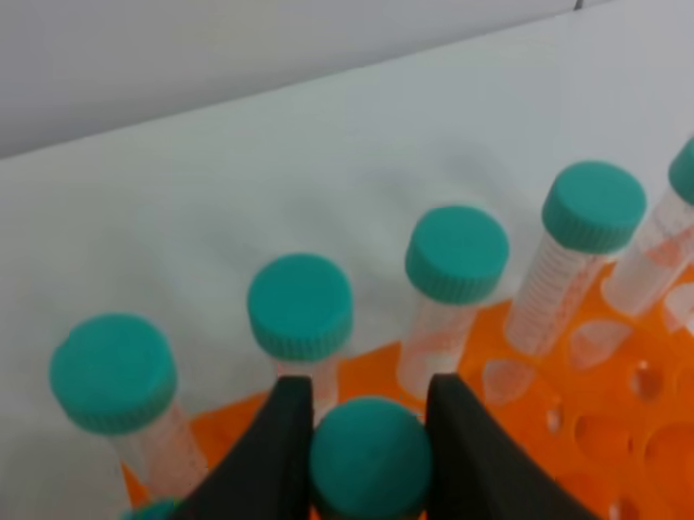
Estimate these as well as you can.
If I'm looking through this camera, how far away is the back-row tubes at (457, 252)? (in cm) About 14.2 centimeters.
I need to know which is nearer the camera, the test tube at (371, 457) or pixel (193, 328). The test tube at (371, 457).
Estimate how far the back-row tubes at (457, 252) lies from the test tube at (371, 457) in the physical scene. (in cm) About 5.6 centimeters.
